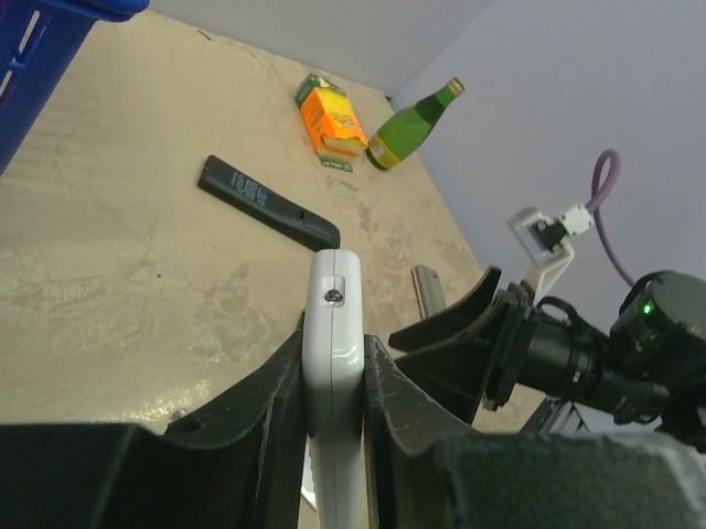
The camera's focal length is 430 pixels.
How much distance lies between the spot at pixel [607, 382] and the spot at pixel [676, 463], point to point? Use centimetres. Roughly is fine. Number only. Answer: 32
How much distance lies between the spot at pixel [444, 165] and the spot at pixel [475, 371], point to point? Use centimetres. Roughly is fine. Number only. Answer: 69
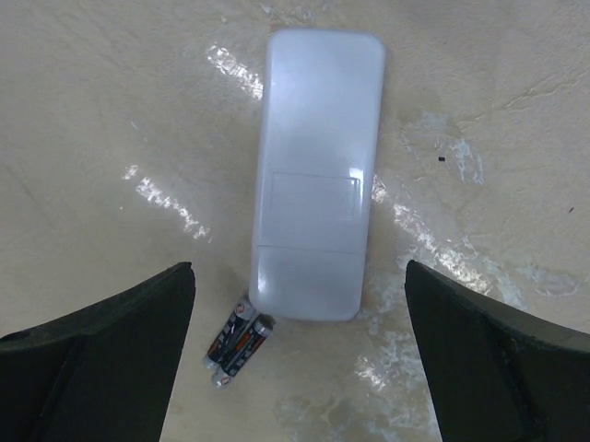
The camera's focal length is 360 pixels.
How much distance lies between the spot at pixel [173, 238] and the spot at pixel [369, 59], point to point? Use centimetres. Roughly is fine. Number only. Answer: 13
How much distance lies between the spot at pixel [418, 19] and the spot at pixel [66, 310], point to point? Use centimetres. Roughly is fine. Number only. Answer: 23
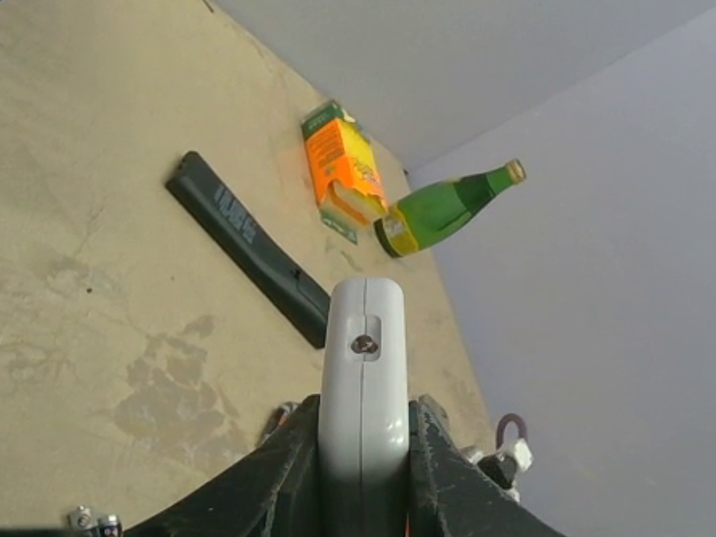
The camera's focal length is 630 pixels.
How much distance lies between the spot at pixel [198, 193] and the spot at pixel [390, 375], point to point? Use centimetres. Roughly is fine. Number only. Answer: 36
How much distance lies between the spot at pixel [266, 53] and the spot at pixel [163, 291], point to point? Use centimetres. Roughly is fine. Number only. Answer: 40
